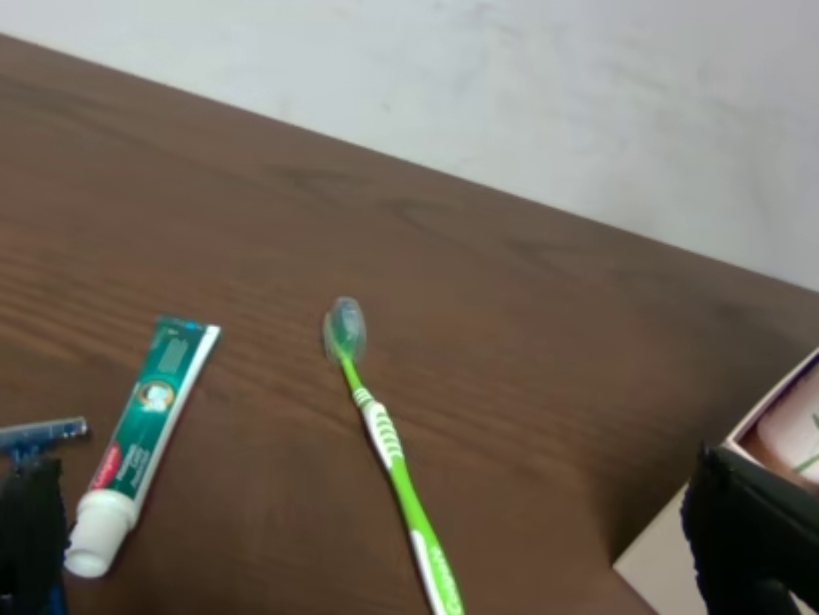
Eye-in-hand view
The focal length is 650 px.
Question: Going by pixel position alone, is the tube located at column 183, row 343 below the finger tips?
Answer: no

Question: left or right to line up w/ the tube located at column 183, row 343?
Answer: left

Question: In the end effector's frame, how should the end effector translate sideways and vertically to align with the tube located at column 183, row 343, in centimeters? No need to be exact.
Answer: 9 centimeters to the left; 11 centimeters down

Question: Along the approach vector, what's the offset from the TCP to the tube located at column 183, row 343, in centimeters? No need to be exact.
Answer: 20 centimeters

